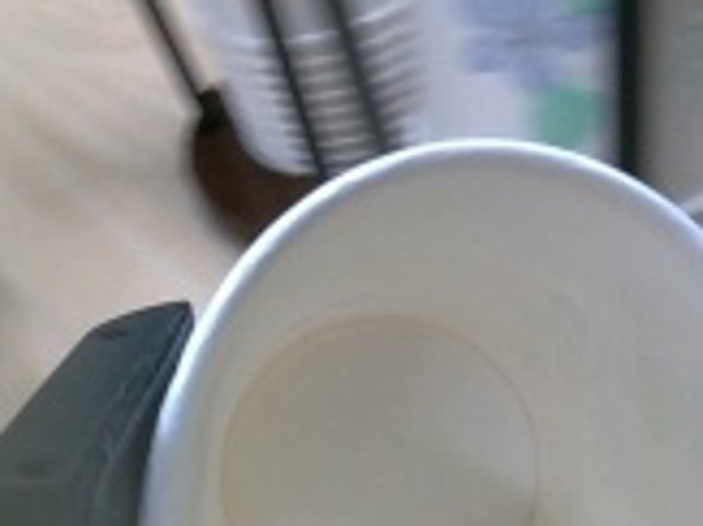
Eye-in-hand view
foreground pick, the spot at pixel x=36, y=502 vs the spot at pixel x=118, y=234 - the spot at pixel x=36, y=502
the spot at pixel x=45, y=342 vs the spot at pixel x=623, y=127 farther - the spot at pixel x=45, y=342
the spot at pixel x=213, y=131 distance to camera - 0.30 m
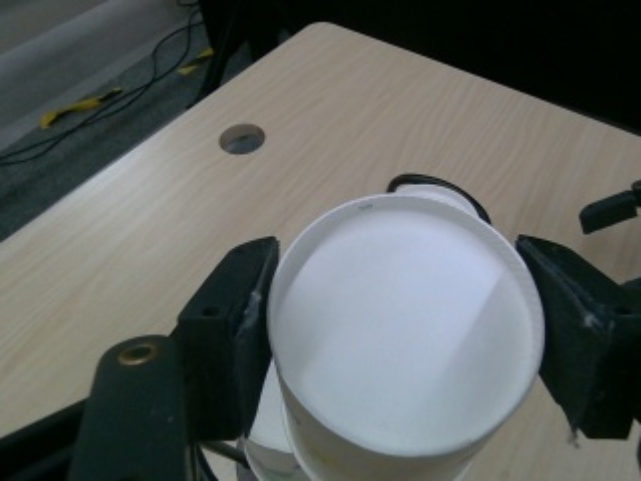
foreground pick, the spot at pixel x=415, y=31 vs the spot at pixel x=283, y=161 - the spot at pixel x=283, y=161
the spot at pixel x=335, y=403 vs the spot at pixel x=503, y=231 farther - the spot at pixel x=503, y=231
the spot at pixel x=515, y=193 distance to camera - 0.41 m
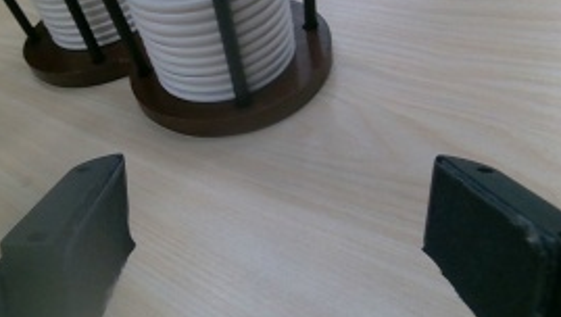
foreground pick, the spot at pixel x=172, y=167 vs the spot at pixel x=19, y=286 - the spot at pixel x=19, y=286
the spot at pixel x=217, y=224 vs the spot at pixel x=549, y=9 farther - the spot at pixel x=549, y=9
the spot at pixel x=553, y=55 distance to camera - 0.22 m
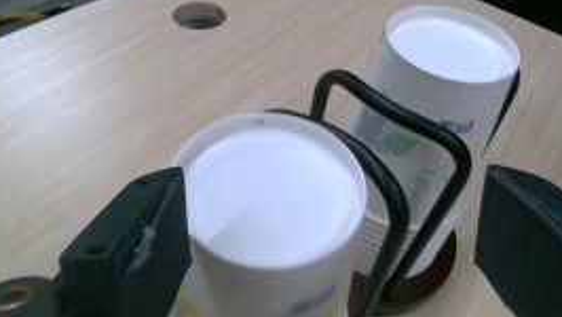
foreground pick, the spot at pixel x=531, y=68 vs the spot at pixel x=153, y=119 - the spot at pixel x=153, y=119
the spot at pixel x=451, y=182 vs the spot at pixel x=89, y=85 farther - the spot at pixel x=89, y=85
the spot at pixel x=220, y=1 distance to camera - 0.46 m
